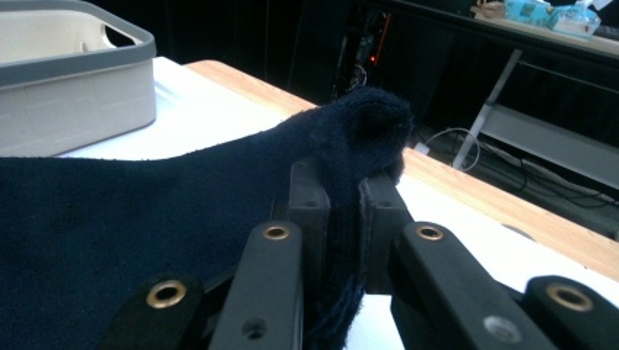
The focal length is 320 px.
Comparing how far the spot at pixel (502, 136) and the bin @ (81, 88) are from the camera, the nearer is the bin @ (81, 88).
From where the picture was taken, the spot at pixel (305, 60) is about 1450 millimeters away.
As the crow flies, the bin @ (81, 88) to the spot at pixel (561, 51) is 969 millimeters.
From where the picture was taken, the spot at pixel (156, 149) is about 319 millimeters away.
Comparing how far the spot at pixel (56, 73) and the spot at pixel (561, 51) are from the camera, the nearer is the spot at pixel (56, 73).
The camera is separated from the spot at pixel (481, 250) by 273 millimeters.
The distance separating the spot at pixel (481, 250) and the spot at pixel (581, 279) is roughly 84 millimeters.
